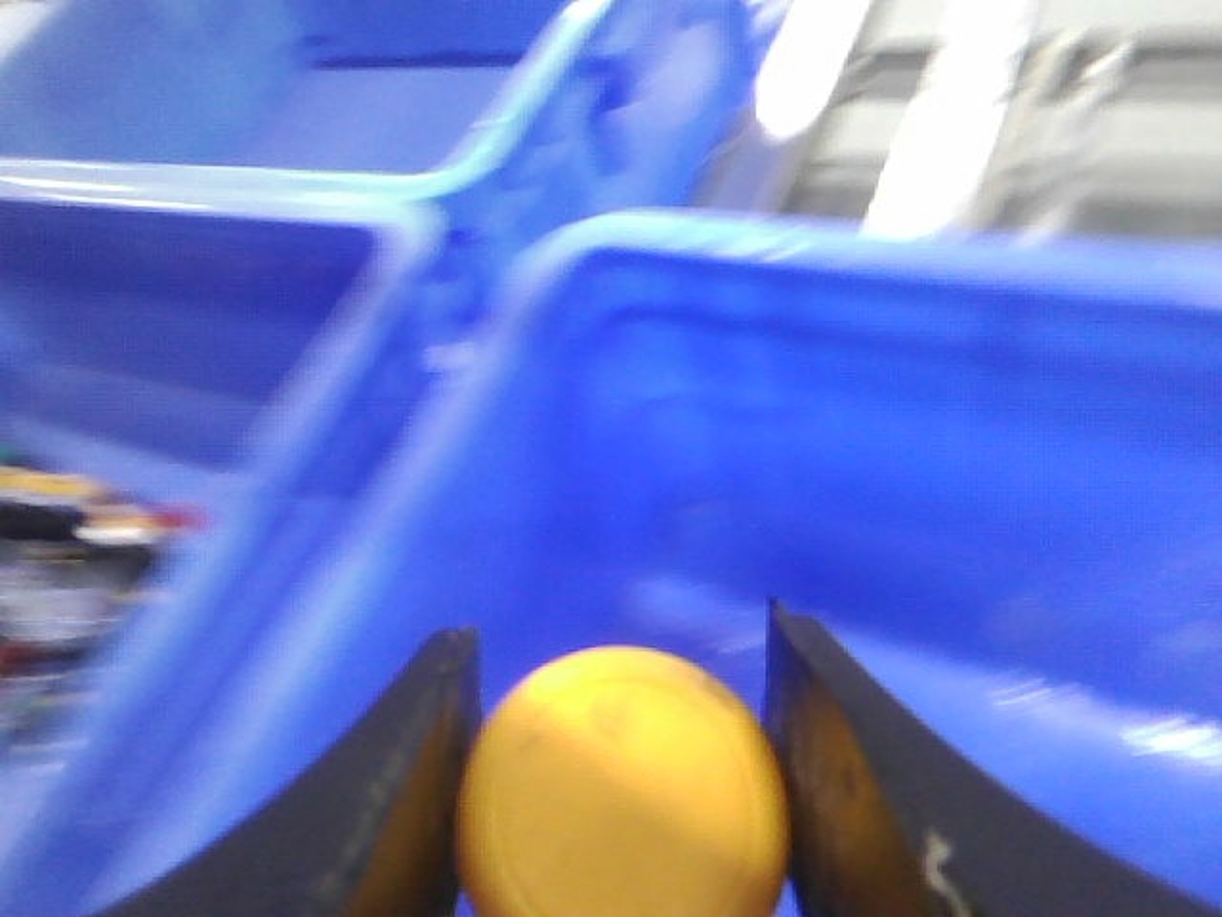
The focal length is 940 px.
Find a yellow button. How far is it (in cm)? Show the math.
Position in the image: (621, 793)
Opposite edges: (464, 781), (779, 781)
Span in pixels = 779 - 464 = 315 px
Real span: about 3.3 cm
Depth = focal length * real span / span in pixels = 940 * 3.3 / 315 = 9.8 cm
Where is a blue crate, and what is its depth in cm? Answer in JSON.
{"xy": [948, 447], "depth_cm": 31.9}
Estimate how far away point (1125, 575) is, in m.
0.34
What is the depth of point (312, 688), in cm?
24.3
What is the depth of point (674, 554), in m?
0.41
